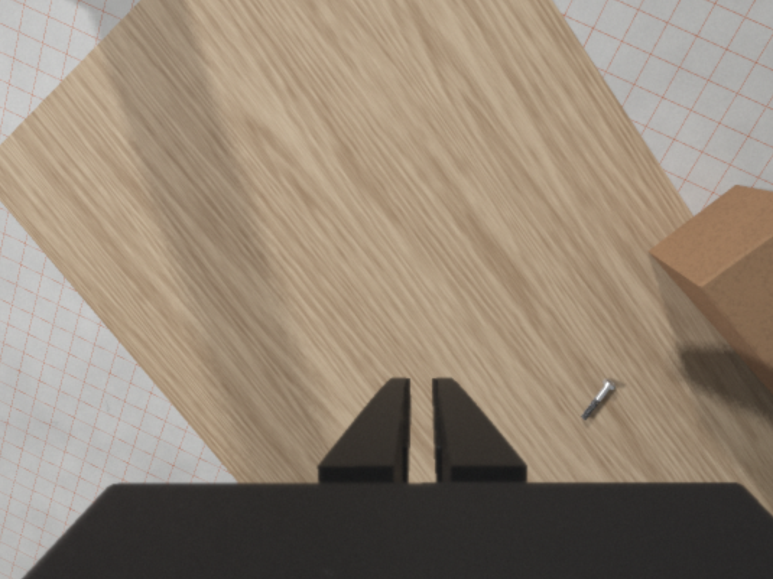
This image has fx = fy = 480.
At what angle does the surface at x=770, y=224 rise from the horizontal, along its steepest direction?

approximately 89 degrees

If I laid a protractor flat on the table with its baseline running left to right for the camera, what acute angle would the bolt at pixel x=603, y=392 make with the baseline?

approximately 62 degrees

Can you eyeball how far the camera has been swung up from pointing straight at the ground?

approximately 21 degrees

